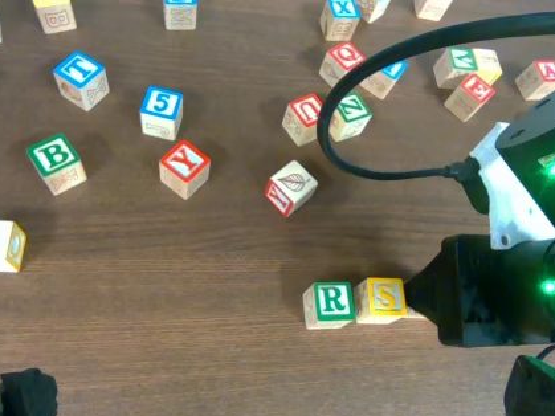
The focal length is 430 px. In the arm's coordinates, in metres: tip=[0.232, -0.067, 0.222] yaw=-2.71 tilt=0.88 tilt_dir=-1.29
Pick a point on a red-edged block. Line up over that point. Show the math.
Red-edged block: at (183, 164)
Spot straight below the gripper: (206, 413)
Error right in the image ≈ -0.031 m
Error up in the image ≈ 0.185 m
Image right, in the arm's axes = (cos(yaw), sin(yaw)) = (cos(-2.71), sin(-2.71)) = (-0.908, -0.418)
Image up, in the arm's axes = (-sin(yaw), cos(yaw)) = (0.418, -0.908)
Move = error right × image right + error up × image up = -0.031 × (-0.908, -0.418) + 0.185 × (0.418, -0.908) = (0.105, -0.155) m
New position = tip + move = (0.232, -0.067) + (0.105, -0.155) = (0.337, -0.222) m
Length of the move = √(0.105² + (-0.155)²) = 0.187 m
Already lined up (within 0.02 m)? 0.187 ≥ 0.02, so no
